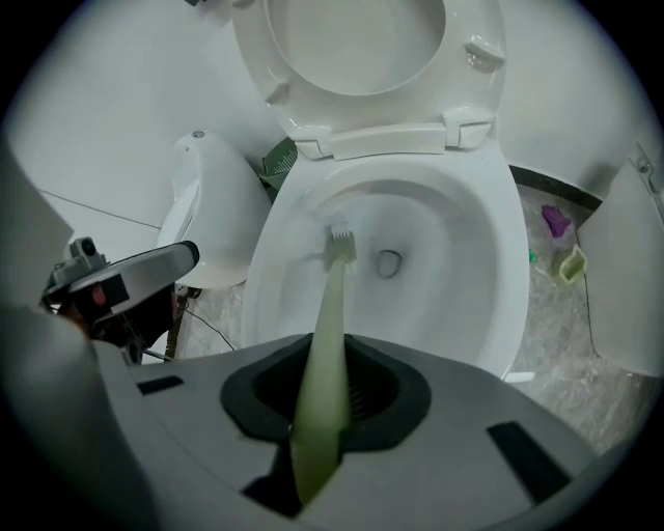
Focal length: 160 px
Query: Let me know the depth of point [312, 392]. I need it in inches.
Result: 2.6 in.
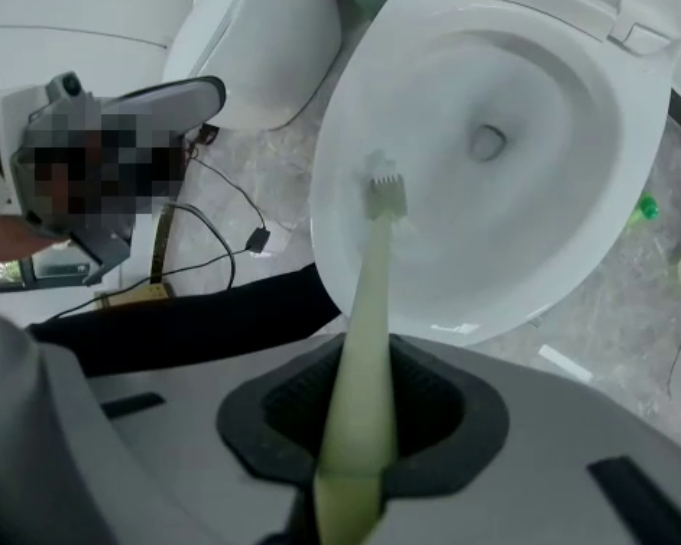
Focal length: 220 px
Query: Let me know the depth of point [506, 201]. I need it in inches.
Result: 10.9 in.
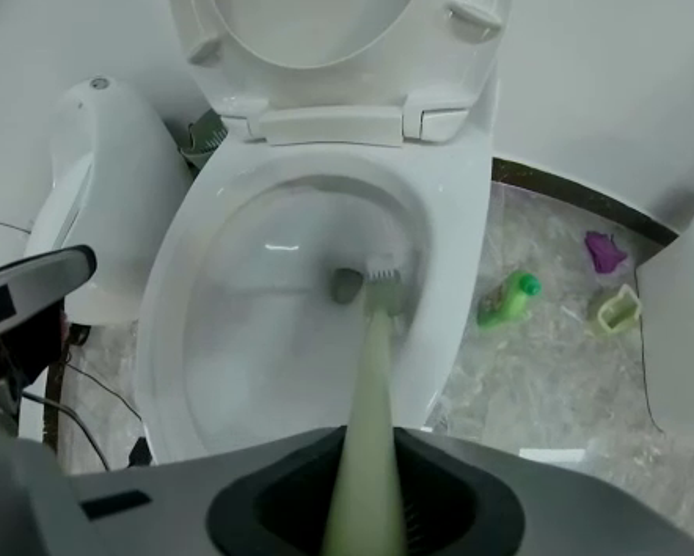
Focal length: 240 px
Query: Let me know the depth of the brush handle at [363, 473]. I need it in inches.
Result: 2.6 in.
